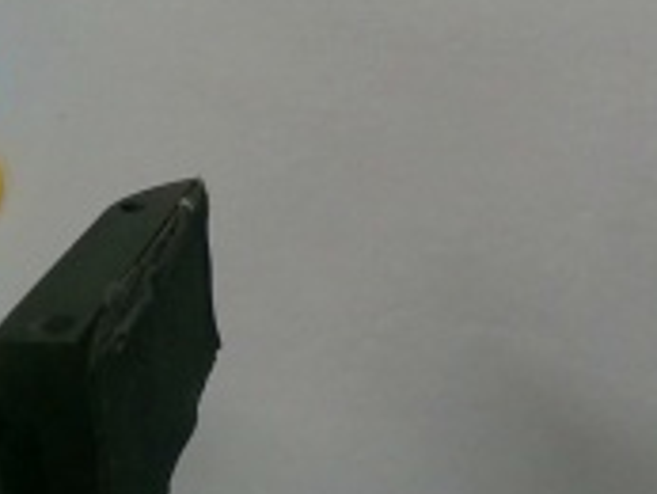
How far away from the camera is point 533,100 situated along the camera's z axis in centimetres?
15.9

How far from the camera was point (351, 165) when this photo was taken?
0.156 m

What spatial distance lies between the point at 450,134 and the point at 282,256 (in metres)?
0.040

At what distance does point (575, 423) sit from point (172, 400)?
0.075 m

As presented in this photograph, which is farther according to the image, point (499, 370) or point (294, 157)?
point (294, 157)

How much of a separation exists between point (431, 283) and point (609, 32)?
68mm

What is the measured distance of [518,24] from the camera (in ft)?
0.550

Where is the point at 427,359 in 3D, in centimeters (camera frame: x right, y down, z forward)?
(1.7, 1.9, 13.9)

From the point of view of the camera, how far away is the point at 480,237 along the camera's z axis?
0.483 ft

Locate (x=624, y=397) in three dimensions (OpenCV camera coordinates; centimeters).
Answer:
(4.9, 2.4, 13.3)

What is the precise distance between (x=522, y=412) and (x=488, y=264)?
0.027 m

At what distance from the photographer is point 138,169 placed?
0.159 m

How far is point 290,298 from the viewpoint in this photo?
14.5 centimetres

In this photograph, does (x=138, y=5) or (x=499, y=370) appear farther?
(x=138, y=5)

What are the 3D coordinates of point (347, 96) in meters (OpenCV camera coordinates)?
(0.004, -0.030, 0.163)

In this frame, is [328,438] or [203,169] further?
[203,169]

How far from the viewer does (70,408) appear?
2.68 inches

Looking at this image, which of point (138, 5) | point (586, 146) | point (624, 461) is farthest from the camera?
point (138, 5)

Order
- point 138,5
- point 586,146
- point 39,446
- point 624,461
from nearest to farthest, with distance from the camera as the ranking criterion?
point 39,446, point 624,461, point 586,146, point 138,5

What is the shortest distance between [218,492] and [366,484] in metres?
0.023

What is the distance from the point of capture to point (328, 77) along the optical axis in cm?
16.5

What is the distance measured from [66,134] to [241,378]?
61 mm

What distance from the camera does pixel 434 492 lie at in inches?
5.10
